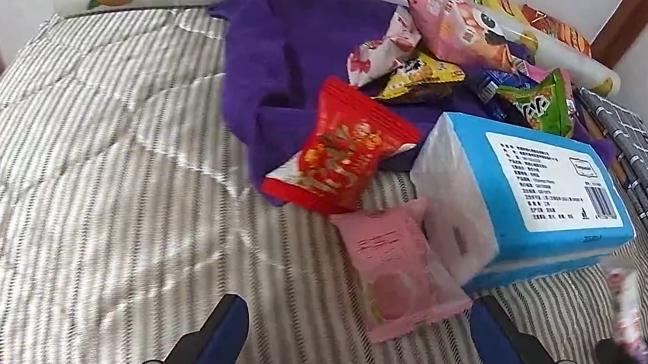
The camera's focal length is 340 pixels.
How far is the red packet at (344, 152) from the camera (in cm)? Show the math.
True span ≈ 6.6 cm
Edges: (310, 210), (376, 102)
Span in pixels = √((376 - 310)² + (210 - 102)²) = 127 px
Depth = focal length · true span / span in pixels = 340 · 6.6 / 127 = 17.7 cm
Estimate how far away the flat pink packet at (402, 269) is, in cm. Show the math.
True span ≈ 6.1 cm
Edges: (383, 211), (421, 325)
Span in pixels = √((421 - 383)² + (325 - 211)²) = 120 px
Depth = focal length · true span / span in pixels = 340 · 6.1 / 120 = 17.3 cm
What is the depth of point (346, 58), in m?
0.281
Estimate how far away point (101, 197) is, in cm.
15.2
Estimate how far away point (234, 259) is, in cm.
16.1
